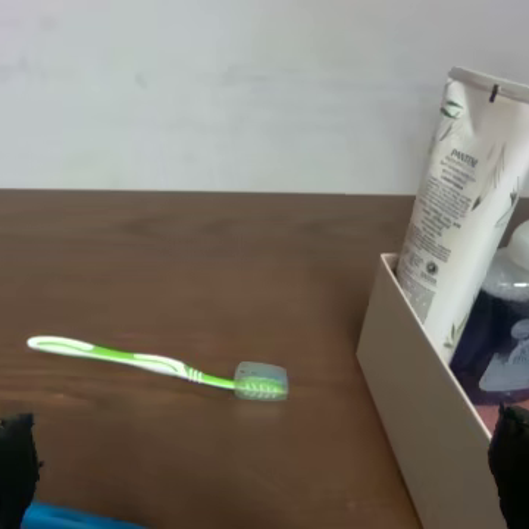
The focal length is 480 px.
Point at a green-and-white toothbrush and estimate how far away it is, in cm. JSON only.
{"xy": [259, 384], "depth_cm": 31.9}
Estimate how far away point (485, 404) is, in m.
0.33
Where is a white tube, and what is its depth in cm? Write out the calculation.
Location: (497, 112)
Edge pixels: (411, 306), (508, 81)
Size in pixels = sqrt((508 - 411)^2 + (306 - 81)^2) = 245 px
True size: about 13.1 cm
Depth = focal length * true size / size in pixels = 480 * 13.1 / 245 = 25.7 cm
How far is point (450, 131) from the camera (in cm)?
26.3
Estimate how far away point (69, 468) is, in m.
0.27
